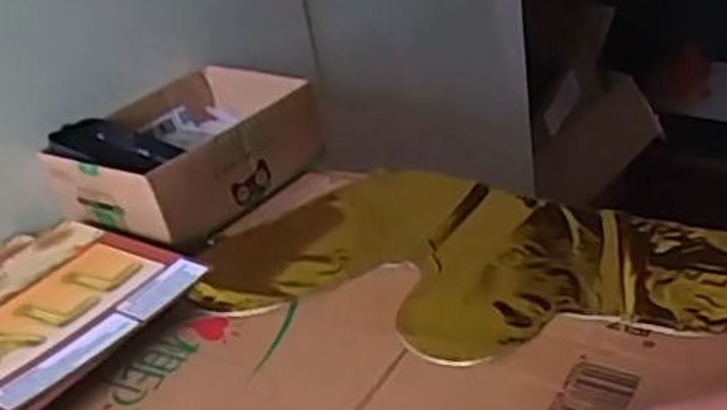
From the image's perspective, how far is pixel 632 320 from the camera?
528 mm

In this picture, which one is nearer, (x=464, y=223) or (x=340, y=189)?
(x=464, y=223)

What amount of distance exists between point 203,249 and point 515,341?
0.28m

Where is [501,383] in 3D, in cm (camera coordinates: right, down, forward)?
(8.1, 10.5, 49.8)

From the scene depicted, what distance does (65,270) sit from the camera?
654mm

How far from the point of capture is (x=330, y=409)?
1.665ft

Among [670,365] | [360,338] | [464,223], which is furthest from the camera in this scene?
[464,223]

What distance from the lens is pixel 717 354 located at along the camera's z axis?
1.606 ft

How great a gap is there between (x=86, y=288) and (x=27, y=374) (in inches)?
3.53

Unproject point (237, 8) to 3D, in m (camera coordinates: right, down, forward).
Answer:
(-0.137, -0.220, 1.036)

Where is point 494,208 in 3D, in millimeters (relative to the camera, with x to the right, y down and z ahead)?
(102, 3, 664)

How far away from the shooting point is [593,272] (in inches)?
23.20

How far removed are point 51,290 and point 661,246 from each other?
0.42 metres

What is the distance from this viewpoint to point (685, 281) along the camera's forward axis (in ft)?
1.81

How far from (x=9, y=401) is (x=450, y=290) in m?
0.27

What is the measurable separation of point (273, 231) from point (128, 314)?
0.15m

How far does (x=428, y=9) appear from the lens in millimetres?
1595

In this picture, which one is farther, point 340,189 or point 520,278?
point 340,189

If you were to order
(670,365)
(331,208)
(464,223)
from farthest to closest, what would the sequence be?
(331,208), (464,223), (670,365)

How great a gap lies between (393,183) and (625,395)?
0.33 metres

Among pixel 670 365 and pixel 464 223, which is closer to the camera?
pixel 670 365

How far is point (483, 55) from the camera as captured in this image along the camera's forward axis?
1.73 metres

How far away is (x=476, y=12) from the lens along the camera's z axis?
1.60m
